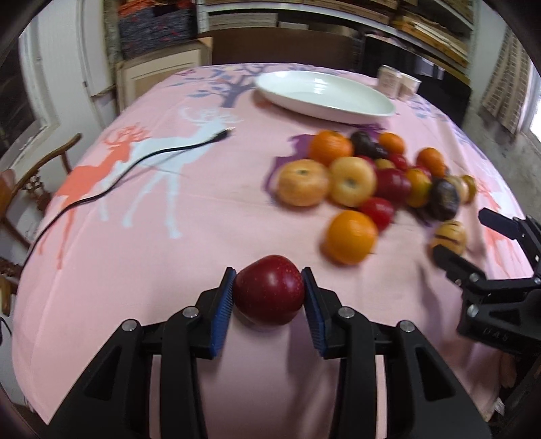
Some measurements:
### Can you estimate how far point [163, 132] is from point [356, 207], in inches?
9.9 in or so.

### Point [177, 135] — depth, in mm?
Roughly 232 mm from the viewpoint.

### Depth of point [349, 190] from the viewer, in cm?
Its depth is about 15.8 cm.

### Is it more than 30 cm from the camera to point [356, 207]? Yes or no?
No

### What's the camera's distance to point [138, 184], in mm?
181 mm, roughly.

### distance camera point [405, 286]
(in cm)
About 13.0 cm from the camera.

